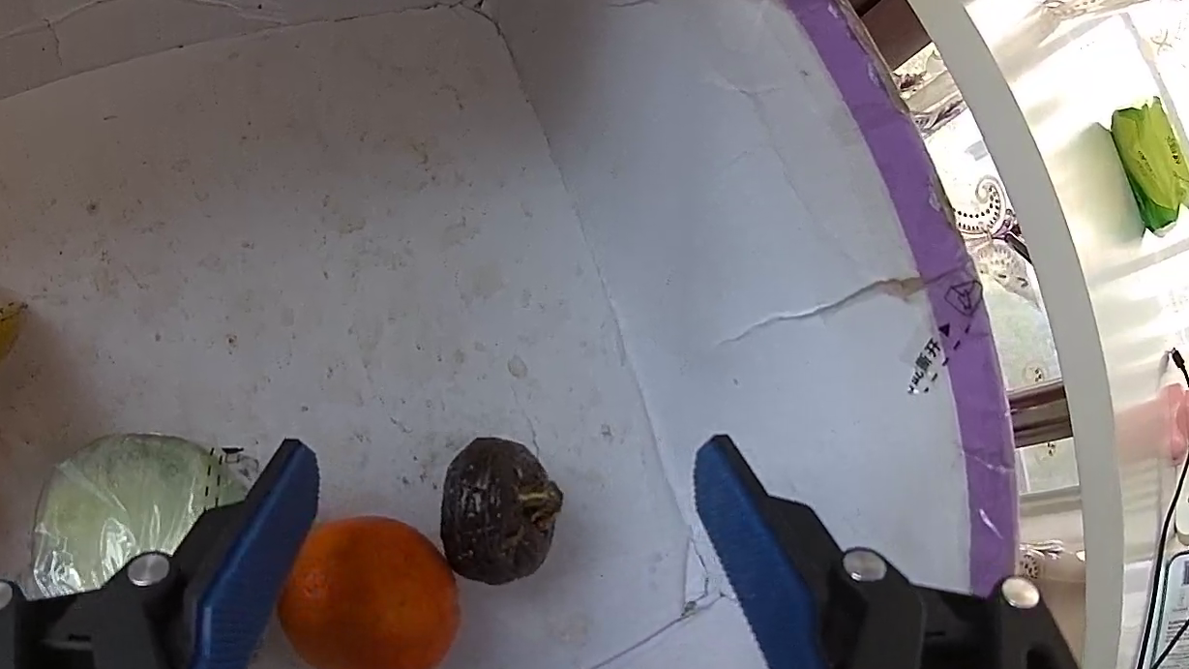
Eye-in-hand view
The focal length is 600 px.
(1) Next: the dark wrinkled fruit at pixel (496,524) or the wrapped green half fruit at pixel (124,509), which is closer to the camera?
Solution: wrapped green half fruit
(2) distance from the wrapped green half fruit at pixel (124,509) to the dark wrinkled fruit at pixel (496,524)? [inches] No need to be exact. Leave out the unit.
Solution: 4
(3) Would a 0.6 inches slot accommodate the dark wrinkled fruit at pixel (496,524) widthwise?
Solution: no
